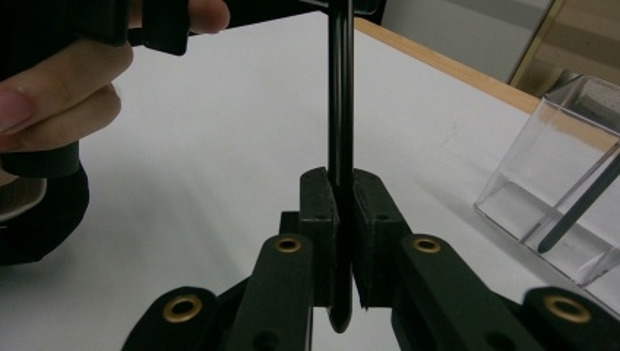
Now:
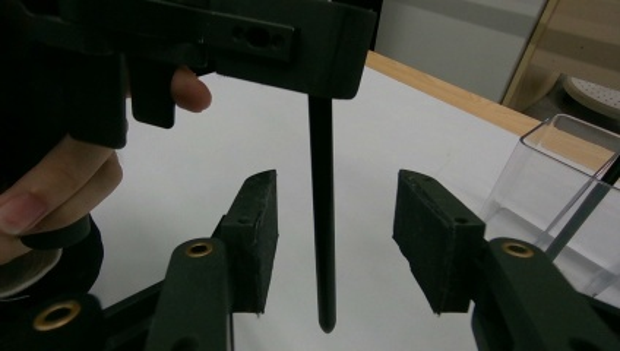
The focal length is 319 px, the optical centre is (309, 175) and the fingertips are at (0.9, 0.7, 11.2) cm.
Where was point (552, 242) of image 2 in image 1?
[560, 218]
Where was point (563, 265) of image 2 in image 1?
[572, 242]
